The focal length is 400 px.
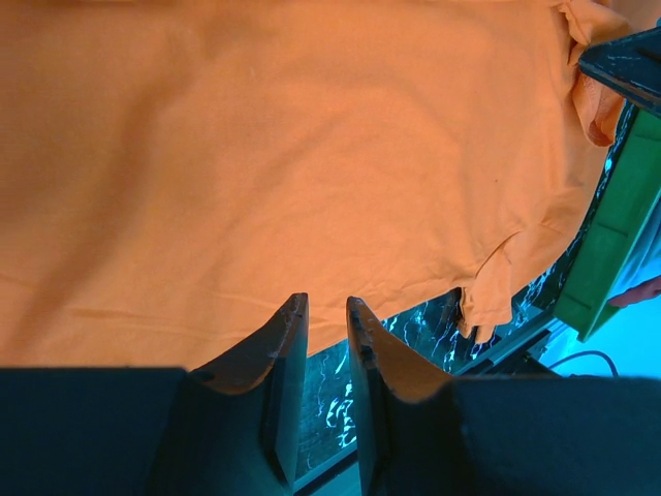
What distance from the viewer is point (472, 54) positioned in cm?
25.8

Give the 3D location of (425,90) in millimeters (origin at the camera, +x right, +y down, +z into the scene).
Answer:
(57, -99, 245)

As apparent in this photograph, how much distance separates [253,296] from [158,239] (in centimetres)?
6.8

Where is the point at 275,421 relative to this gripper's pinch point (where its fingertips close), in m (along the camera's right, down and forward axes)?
(-0.009, 0.013, -0.074)

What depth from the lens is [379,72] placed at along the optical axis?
218mm

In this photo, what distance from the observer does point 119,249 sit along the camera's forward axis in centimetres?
17.5

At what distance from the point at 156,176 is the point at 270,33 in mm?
79

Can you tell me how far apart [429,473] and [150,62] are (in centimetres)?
16.4

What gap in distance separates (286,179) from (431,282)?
189 millimetres

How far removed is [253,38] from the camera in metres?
0.170

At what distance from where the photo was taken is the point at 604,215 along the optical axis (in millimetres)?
553

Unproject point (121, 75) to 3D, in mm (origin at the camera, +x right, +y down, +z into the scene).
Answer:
(-78, -65, 147)

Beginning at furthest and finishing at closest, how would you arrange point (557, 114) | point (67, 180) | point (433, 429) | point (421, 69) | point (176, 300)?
point (557, 114), point (421, 69), point (176, 300), point (67, 180), point (433, 429)

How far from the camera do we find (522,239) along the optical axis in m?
0.425

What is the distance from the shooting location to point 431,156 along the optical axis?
27.7 centimetres

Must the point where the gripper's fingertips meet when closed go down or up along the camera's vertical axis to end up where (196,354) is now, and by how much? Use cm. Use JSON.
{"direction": "down", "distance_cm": 3.9}

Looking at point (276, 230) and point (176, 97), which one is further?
point (276, 230)

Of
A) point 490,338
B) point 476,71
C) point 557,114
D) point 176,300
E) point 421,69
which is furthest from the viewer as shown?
point 490,338

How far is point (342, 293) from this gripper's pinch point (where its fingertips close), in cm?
13.5

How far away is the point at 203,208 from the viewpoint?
190 mm

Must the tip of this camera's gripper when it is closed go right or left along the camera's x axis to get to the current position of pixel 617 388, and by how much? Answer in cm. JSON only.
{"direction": "right", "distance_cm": 2.6}

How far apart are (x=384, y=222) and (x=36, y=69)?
0.202m

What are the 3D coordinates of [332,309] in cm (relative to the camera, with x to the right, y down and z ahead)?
(0.0, 4.0, 28.2)

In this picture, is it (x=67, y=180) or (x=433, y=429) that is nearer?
(x=433, y=429)

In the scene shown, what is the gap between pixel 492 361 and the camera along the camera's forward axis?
0.569 metres

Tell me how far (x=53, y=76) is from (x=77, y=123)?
0.053 feet
